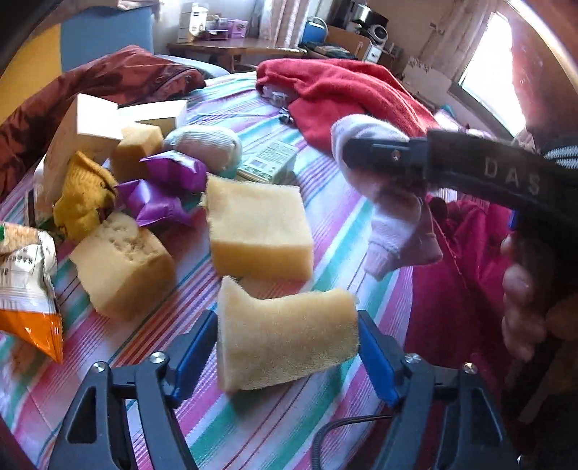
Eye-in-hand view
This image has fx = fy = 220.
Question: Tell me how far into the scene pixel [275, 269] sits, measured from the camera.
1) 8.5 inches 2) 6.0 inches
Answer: 2

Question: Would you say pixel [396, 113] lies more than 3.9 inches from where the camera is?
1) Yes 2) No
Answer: 1

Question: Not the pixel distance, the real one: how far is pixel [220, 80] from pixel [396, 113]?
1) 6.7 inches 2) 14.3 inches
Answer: 2

